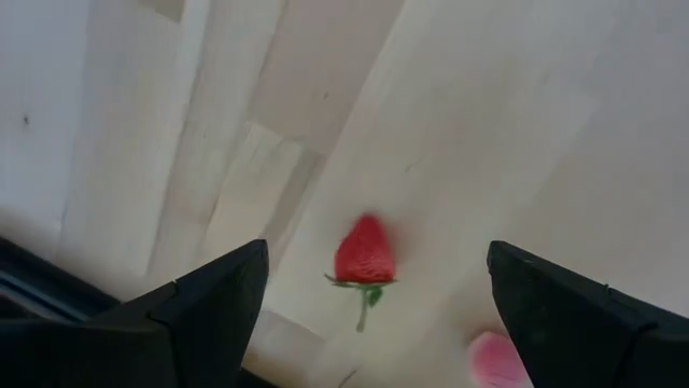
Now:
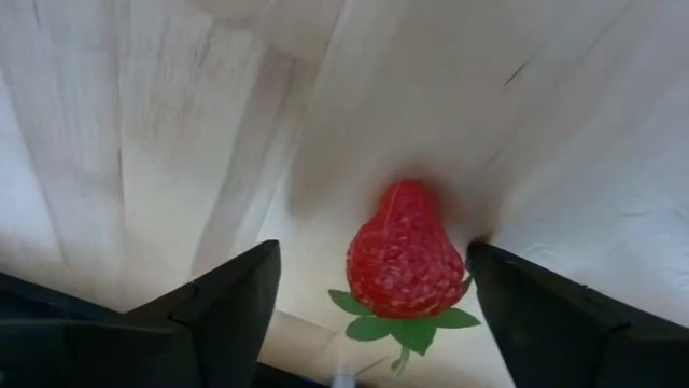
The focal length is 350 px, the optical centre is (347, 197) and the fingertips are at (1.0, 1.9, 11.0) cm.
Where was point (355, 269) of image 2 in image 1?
[338, 263]
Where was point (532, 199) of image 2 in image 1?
[431, 230]
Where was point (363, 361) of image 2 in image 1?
[344, 371]
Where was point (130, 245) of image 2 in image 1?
[200, 259]
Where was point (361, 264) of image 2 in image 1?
[340, 260]
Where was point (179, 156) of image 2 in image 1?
[247, 206]
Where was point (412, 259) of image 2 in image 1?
[368, 256]
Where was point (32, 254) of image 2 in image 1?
[128, 266]
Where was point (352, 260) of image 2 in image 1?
[336, 259]
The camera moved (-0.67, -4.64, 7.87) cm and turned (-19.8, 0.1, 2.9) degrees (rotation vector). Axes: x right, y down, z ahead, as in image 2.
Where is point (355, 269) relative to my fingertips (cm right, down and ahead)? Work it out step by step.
In image 1: (338, 263)
Lens distortion: small
Corrected for the turn = (338, 263) rotated by (19.8, -0.1, -2.9) degrees = (338, 141)
Disparity in y = 141 − 269 = -128 px
Pixels from centre = 141 − 197 = -56 px
Depth = (focal length × move down − pixels from centre × move ahead) ÷ disparity = (350 × (-4.64) − (-56) × 7.87) ÷ (-128) = (-1624 − (-440.72)) ÷ (-128) = -1183.28 ÷ (-128) = 9.2 cm
Right of the camera = (x − centre x) × depth ÷ focal length = (355 − 347) × 9.2 ÷ 350 = 0.2 cm
Down from the camera = (y − centre y) × depth ÷ focal length = (269 − 197) × 9.2 ÷ 350 = 1.9 cm
Offset = (right, down, depth) − fingertips = (0.2, 1.9, 9.2) − (1.0, 1.9, 11.0) = (-0.8, 0.0, -1.8) cm
Would closing now pinch that exact spot? yes
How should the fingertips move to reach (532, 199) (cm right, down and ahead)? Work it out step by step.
In image 1: (431, 230)
Lens distortion: small
Corrected for the turn = (431, 230) rotated by (19.8, -0.1, -2.9) degrees = (431, 103)
Disparity in x = 431 − 532 = -101 px
Pixels from centre = 431 − 347 = 84 px
Depth = (focal length × move right − pixels from centre × move ahead) ÷ disparity = (350 × (-0.67) − 84 × 7.87) ÷ (-101) = (-234.5 − 661.08) ÷ (-101) = -895.58 ÷ (-101) = 8.9 cm
Right of the camera = (x − centre x) × depth ÷ focal length = (532 − 347) × 8.9 ÷ 350 = 4.7 cm
Down from the camera = (y − centre y) × depth ÷ focal length = (199 − 197) × 8.9 ÷ 350 = 0.1 cm
Offset = (right, down, depth) − fingertips = (4.7, 0.1, 8.9) − (1.0, 1.9, 11.0) = (3.7, -1.8, -2.1) cm
Would closing now pinch that exact spot? no
